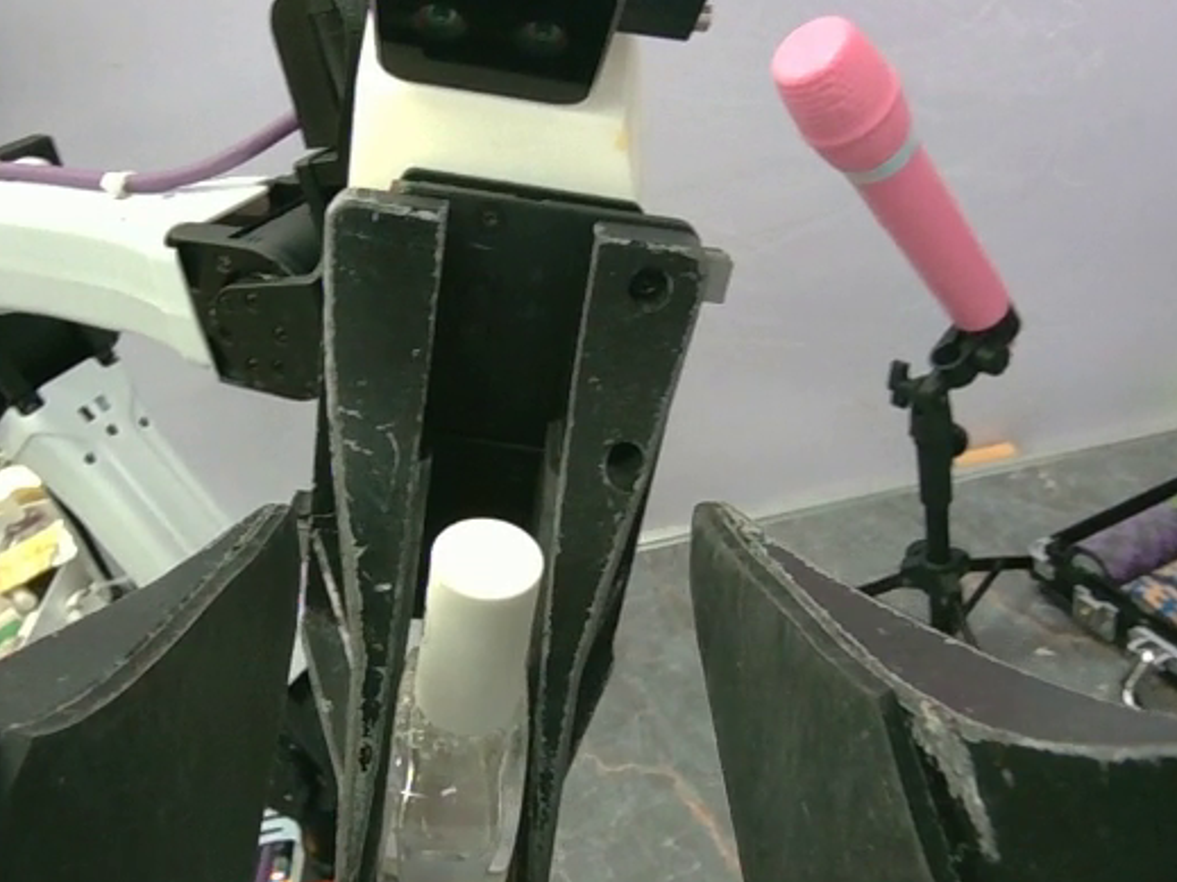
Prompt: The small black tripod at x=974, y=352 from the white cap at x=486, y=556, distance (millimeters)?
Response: Roughly 458 mm.

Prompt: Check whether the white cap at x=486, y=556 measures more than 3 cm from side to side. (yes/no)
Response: No.

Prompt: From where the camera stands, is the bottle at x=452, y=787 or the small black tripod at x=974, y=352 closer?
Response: The closer one is the bottle.

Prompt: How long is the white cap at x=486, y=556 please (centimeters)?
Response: 3.3 cm, roughly.

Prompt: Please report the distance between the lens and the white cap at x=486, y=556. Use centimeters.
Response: 13.7 cm or so.

